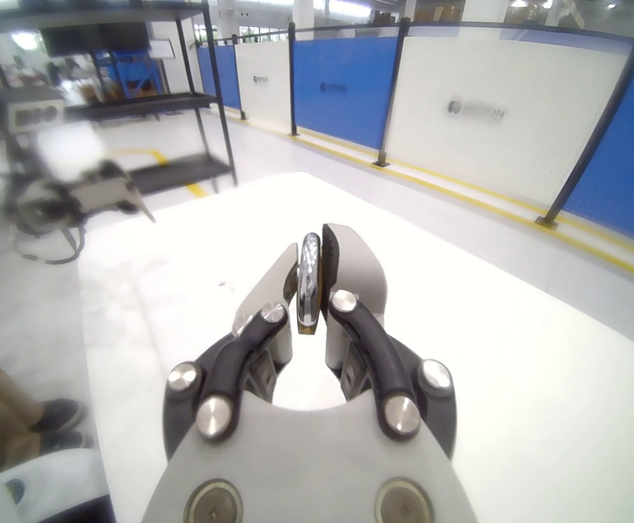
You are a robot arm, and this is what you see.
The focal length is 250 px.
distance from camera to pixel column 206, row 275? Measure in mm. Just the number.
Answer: 408
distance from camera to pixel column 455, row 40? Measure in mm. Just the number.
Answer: 1565
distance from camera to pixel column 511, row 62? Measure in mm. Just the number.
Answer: 1413
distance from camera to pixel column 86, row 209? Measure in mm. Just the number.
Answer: 226
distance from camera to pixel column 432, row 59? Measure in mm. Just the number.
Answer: 1741
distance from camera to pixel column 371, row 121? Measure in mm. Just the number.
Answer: 2403
